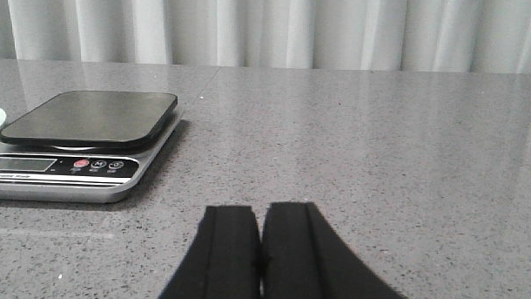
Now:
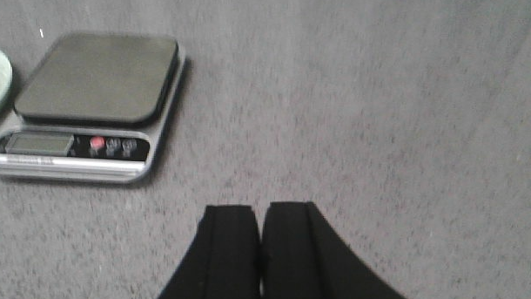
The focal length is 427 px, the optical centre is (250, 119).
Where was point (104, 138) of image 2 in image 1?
[90, 159]
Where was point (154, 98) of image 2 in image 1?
[148, 129]
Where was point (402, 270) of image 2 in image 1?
[436, 281]
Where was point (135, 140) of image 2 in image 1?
[122, 161]
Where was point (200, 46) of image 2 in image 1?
[199, 113]
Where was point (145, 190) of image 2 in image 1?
[127, 211]
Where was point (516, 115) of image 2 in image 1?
out of view
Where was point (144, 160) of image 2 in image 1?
[131, 177]
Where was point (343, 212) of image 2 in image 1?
[356, 229]
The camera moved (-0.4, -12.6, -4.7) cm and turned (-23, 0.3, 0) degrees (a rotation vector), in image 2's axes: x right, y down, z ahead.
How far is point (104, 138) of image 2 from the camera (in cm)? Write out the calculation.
Same point in image 1: (90, 159)
Lens distortion: small
Without the rotation = (90, 159) rotated by (23, -0.3, 0) degrees = (80, -17)
Parallax in y = -17 - 138 = -155 px
Pixels from centre = -17 - 119 = -136 px
Depth = (focal length × move down - pixels from centre × move ahead) / parallax = (427 × (-12.6) - (-136) × (-4.7)) / (-155) = (-5380.2 - 639.2) / (-155) = -6019.4 / (-155) = 38.8 cm
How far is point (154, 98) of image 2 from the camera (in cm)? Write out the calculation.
Same point in image 1: (148, 129)
Lens distortion: small
Without the rotation = (148, 129) rotated by (23, -0.3, 0) degrees = (138, -51)
Parallax in y = -51 - 98 = -149 px
Pixels from centre = -51 - 119 = -170 px
Depth = (focal length × move down - pixels from centre × move ahead) / parallax = (427 × (-12.6) - (-170) × (-4.7)) / (-149) = (-5380.2 - 799) / (-149) = -6179.2 / (-149) = 41.5 cm
